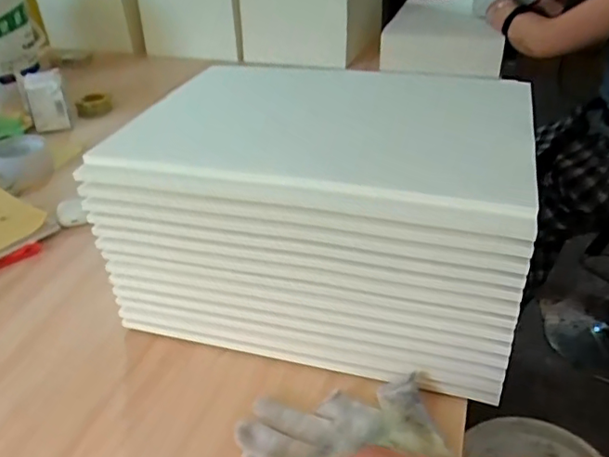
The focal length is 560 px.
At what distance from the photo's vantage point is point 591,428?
1546 millimetres

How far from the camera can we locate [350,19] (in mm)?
1266

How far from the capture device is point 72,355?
547 millimetres

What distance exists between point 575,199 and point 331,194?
38.25 inches

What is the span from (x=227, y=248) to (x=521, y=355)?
1.364m

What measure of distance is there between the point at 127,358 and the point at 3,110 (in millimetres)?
806

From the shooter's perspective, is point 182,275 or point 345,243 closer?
point 345,243

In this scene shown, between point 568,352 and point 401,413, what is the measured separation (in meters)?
1.356

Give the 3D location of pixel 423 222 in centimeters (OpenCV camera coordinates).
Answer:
(8.6, -0.4, 40.1)

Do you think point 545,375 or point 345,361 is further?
point 545,375

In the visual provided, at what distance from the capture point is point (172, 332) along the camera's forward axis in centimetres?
55.8

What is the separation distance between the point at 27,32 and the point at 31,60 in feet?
0.191

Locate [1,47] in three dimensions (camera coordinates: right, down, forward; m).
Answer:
(-0.611, -0.364, 1.122)

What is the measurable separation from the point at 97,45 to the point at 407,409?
1.377 meters

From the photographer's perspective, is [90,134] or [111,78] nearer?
[90,134]

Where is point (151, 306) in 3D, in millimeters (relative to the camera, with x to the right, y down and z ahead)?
(-149, 77, 544)

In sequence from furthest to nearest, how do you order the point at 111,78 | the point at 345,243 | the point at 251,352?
the point at 111,78, the point at 251,352, the point at 345,243

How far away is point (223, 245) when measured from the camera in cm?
47.4

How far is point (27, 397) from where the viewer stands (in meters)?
0.508

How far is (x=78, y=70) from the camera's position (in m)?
1.374

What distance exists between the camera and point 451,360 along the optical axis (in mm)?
469

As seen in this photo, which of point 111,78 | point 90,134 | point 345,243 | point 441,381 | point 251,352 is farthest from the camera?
point 111,78

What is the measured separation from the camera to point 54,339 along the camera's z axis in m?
0.567
